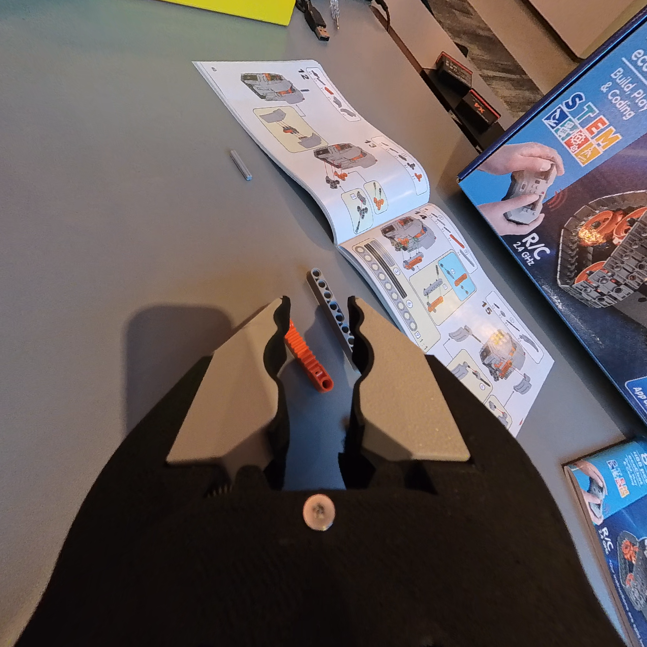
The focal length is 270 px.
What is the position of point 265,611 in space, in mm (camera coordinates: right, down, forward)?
(-8, 42, 40)

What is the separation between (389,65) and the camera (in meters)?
0.333

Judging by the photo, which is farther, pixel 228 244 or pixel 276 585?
pixel 228 244

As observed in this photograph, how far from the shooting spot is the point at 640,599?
0.592 ft

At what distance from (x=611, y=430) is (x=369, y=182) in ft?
0.983

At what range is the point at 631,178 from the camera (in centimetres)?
19.3

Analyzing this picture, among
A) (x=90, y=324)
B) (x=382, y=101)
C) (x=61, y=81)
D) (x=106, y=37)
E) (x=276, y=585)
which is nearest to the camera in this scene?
(x=276, y=585)

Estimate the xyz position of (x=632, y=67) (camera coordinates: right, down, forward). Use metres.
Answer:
(0.205, -0.170, 0.180)

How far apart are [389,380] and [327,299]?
0.301ft

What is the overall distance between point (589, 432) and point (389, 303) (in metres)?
0.212

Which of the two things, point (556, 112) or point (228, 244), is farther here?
point (556, 112)

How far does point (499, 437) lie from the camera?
0.220ft

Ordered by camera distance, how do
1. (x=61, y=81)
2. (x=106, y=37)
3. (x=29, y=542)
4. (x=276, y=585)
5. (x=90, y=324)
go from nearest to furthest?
(x=276, y=585) < (x=29, y=542) < (x=90, y=324) < (x=61, y=81) < (x=106, y=37)

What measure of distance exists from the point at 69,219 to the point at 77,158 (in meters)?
0.041

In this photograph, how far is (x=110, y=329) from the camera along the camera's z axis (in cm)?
12.5

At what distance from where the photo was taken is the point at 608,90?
0.617 feet

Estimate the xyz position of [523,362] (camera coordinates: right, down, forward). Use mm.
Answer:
(165, 32, 224)

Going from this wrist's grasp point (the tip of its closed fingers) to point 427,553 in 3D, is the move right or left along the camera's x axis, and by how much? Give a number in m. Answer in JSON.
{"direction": "right", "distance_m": 0.019}

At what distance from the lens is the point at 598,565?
18.1cm

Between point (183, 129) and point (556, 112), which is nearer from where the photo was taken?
point (183, 129)

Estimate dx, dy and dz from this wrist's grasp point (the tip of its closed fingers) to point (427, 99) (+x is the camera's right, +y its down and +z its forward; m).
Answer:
(0.132, -0.268, 0.187)

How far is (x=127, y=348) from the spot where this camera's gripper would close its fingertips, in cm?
9.6

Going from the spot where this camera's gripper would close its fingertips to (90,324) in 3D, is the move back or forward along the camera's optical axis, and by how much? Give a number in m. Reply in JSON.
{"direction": "back", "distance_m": 0.030}

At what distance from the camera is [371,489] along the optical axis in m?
0.056

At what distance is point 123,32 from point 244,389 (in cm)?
27.7

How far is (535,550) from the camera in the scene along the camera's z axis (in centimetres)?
4.9

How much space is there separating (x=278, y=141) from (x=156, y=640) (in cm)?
24.8
